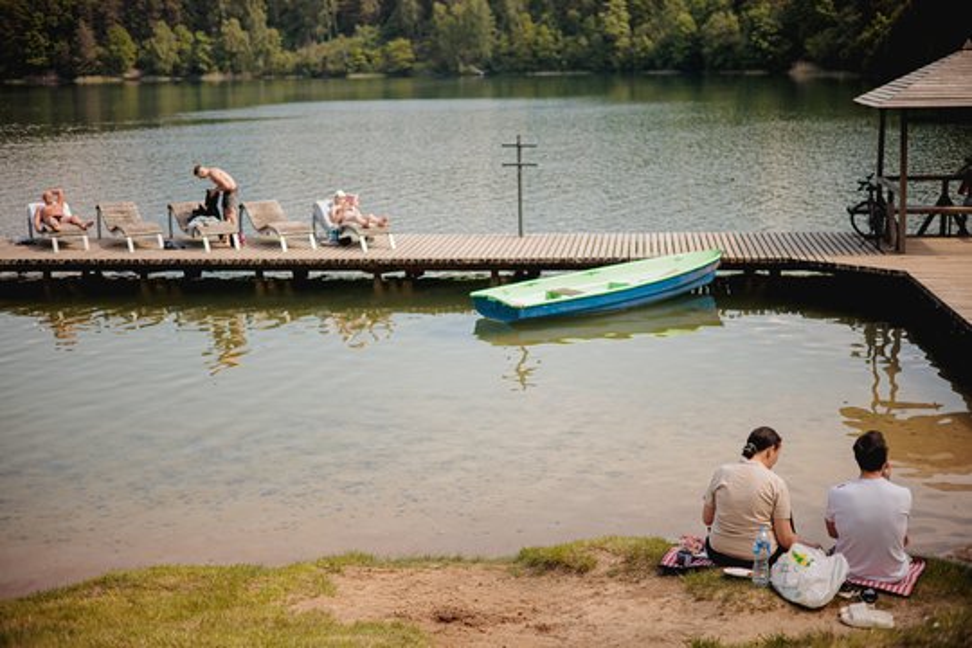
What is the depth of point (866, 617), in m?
8.812
